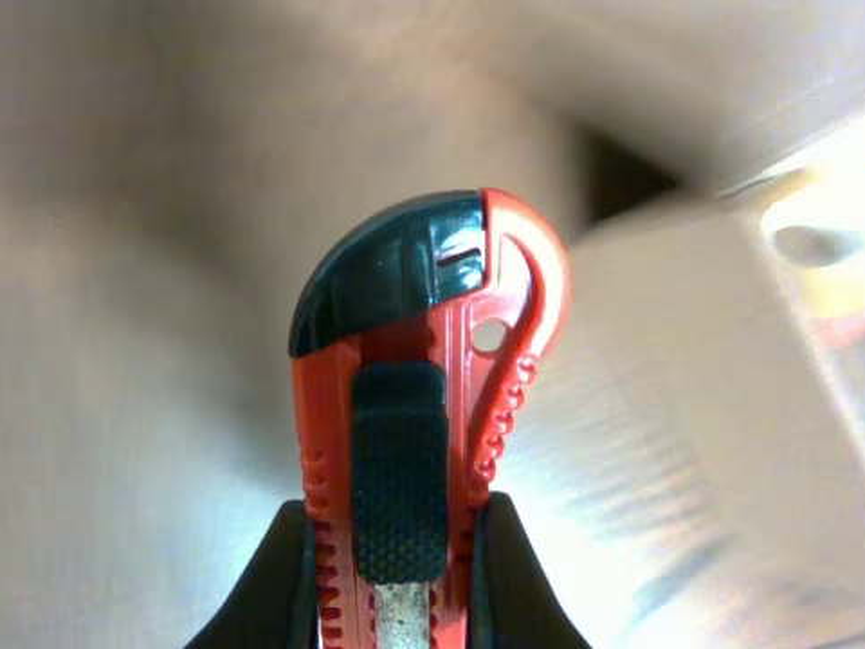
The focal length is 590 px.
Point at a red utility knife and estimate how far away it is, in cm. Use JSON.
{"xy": [451, 264], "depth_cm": 7.5}
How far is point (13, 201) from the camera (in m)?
0.205
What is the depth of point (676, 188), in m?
0.248
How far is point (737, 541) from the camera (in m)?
0.252
